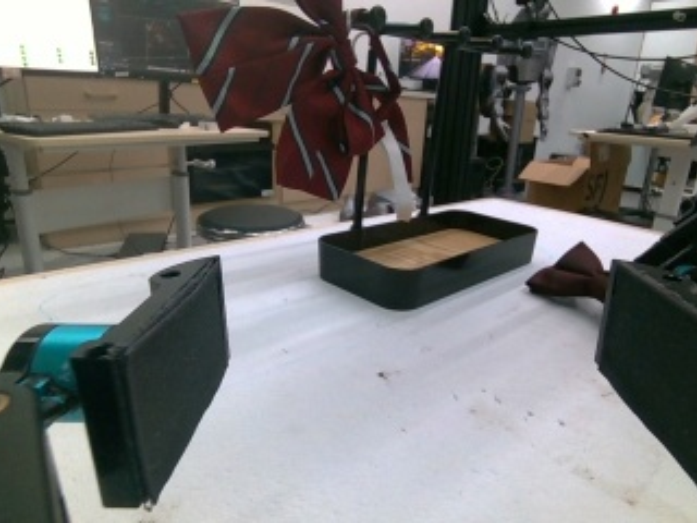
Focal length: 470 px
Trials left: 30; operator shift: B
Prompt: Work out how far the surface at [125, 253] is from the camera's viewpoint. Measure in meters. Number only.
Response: 2.20

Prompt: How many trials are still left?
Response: 30 trials

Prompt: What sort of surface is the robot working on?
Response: It is working on a white tabletop with some dark marks on it.

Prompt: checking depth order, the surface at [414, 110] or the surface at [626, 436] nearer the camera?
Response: surface at [626, 436]

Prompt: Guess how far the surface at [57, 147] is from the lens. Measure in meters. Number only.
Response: 1.23

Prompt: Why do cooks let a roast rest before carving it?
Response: Resting helps the meat hold on to its juices when it is cut.

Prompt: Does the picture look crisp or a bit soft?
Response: It looks a bit soft and grainy, with the fine details slightly blurred.

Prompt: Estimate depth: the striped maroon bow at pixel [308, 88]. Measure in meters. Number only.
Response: 0.29

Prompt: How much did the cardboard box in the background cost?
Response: Can't tell from the photo.

